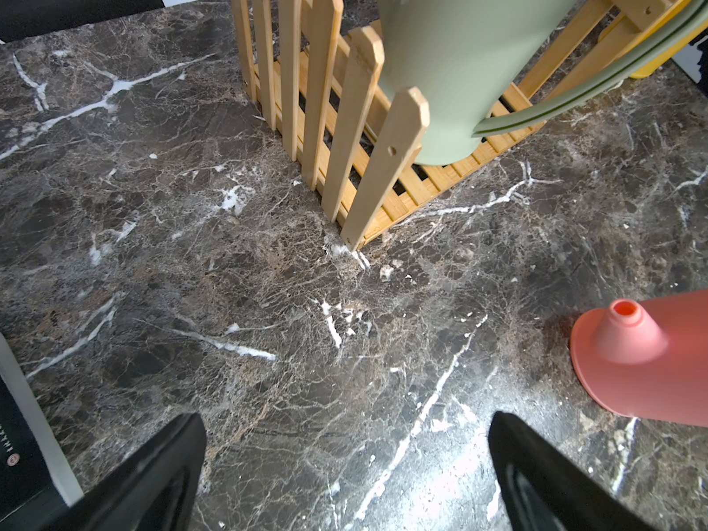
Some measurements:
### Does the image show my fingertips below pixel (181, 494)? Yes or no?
No

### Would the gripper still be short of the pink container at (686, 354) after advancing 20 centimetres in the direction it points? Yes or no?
No

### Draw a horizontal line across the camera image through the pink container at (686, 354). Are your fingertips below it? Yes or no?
Yes

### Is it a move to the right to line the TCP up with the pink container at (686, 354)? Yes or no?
Yes

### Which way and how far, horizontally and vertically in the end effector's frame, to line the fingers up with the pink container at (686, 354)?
23.5 centimetres right; 6.0 centimetres down

